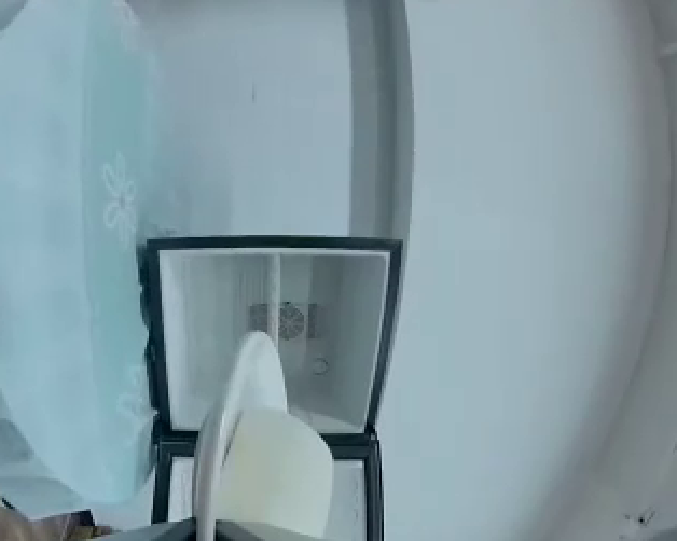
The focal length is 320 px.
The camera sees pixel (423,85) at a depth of 111.2 cm.
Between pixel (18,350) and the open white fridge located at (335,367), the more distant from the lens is the open white fridge located at (335,367).
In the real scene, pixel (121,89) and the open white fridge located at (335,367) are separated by 75.7 cm, point to point.
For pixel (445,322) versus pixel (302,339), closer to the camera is pixel (302,339).
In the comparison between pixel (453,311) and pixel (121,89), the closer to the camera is pixel (121,89).
